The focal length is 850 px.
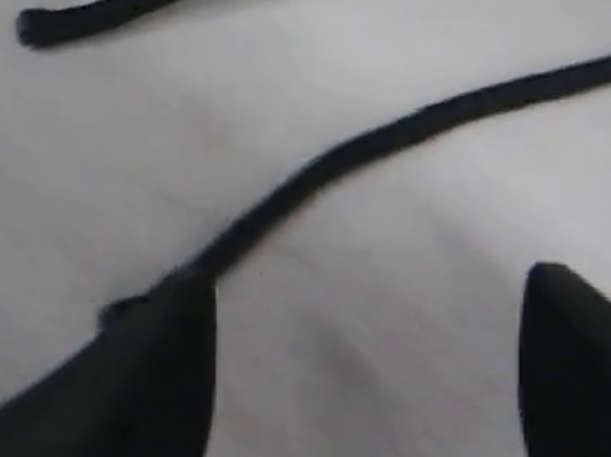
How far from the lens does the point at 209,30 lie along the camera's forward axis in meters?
0.210

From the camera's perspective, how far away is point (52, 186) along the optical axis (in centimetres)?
21.4

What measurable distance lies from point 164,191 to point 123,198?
0.010m

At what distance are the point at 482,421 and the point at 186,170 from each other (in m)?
0.091

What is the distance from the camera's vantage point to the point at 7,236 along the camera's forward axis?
21.5cm

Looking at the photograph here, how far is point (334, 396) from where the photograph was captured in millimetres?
202

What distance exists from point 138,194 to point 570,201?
0.104 meters

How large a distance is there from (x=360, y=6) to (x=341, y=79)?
19 millimetres

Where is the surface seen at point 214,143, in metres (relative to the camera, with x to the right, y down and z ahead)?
(-0.022, -0.021, 0.208)

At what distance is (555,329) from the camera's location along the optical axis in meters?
0.104

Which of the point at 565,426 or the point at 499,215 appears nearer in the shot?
the point at 565,426

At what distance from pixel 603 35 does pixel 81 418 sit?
0.532 feet

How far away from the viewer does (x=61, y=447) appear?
0.240 feet

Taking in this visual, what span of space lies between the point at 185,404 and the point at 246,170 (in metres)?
0.107

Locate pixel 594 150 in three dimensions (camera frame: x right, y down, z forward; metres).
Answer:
(0.068, -0.018, 0.196)

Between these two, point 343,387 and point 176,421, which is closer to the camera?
point 176,421

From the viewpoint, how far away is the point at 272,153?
0.677 feet

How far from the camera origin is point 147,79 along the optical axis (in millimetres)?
212

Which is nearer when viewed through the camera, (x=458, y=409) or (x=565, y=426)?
(x=565, y=426)

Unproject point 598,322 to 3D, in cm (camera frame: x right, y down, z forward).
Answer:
(3.3, 1.1, 9.8)

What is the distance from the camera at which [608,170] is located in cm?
19.5
